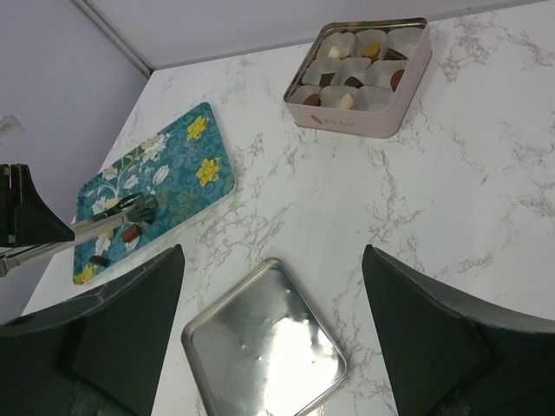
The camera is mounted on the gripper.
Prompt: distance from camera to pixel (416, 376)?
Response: Estimated at 9 centimetres.

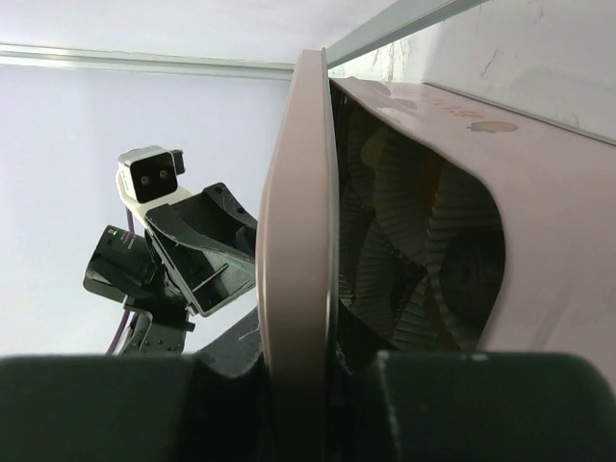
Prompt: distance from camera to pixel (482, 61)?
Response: Estimated at 16 centimetres.

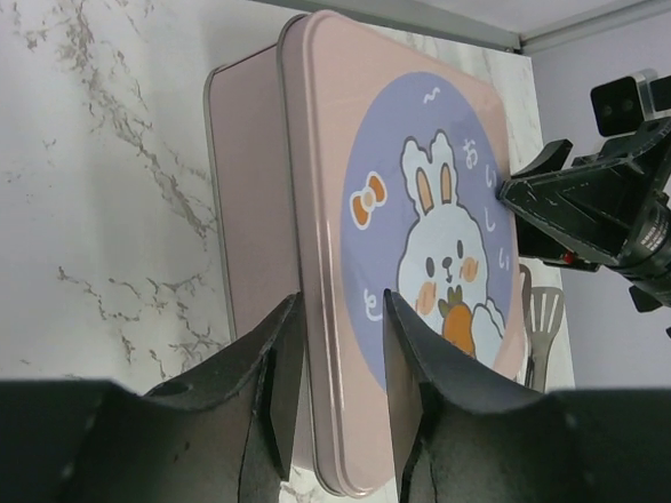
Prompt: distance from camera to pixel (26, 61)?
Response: Estimated at 14 centimetres.

